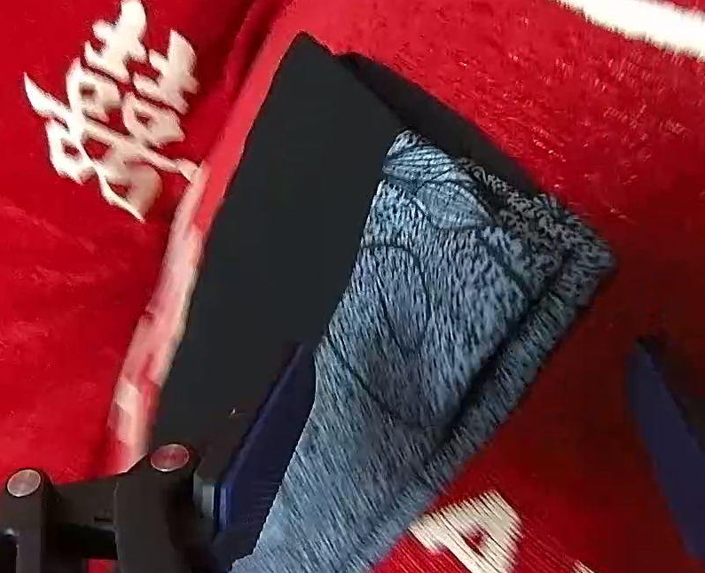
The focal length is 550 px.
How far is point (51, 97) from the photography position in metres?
0.456

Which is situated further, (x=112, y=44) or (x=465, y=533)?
(x=112, y=44)

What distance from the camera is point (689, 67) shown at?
0.352 feet

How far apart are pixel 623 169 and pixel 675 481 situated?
0.253ft

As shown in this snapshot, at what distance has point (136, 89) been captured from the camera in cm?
46.3

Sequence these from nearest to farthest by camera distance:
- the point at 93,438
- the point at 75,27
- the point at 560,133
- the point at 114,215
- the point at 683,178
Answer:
the point at 683,178, the point at 560,133, the point at 75,27, the point at 114,215, the point at 93,438

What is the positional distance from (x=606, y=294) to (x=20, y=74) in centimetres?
55.5

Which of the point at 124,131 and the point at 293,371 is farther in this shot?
the point at 124,131

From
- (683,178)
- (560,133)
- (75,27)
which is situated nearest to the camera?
(683,178)

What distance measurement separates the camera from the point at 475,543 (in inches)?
5.51

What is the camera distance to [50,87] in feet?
1.486

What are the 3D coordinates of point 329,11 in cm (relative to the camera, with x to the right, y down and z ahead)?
(-2.1, -17.7, 32.8)

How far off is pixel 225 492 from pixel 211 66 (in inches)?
18.49

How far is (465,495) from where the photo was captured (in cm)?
14.5

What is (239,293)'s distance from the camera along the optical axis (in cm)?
20.5

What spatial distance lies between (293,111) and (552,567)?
0.534 feet

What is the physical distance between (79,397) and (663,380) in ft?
2.151

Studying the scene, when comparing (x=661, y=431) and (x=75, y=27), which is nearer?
(x=661, y=431)

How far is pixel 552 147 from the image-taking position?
13.8 cm

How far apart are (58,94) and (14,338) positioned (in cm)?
28.1

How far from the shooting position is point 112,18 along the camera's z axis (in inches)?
17.03

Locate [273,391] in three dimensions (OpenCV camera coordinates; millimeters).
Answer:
(-16, 20, 104)

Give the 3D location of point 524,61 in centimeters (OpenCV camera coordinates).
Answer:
(5.2, -6.9, 15.2)
